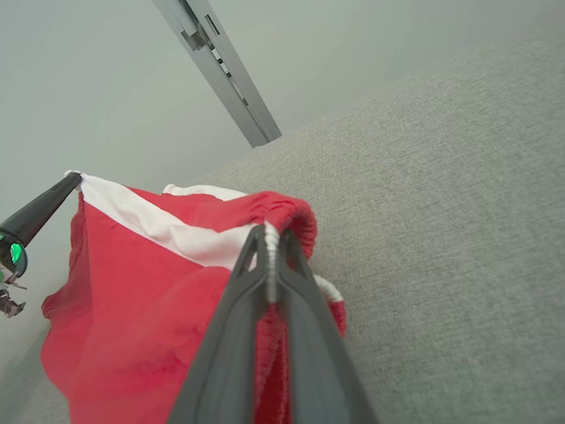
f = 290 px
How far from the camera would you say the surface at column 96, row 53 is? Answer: roughly 0.515 m
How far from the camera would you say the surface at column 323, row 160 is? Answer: roughly 0.240 m
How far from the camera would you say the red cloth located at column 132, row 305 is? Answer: roughly 0.187 m
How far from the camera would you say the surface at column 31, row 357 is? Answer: roughly 0.250 m
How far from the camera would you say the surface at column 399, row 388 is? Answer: roughly 0.111 m
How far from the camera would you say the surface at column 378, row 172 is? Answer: roughly 0.196 m
